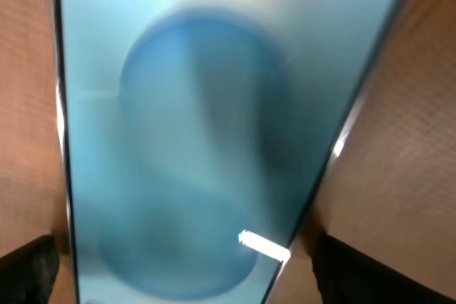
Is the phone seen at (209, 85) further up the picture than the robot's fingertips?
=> Yes.
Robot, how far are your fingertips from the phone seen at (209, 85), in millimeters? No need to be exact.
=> Roughly 57 mm.
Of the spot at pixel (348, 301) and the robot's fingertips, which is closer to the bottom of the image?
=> The spot at pixel (348, 301).
